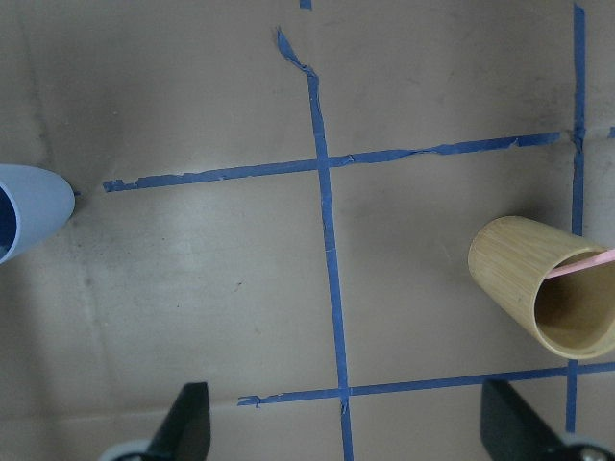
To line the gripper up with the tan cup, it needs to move 203 mm right.
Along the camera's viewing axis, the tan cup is 371 mm out.
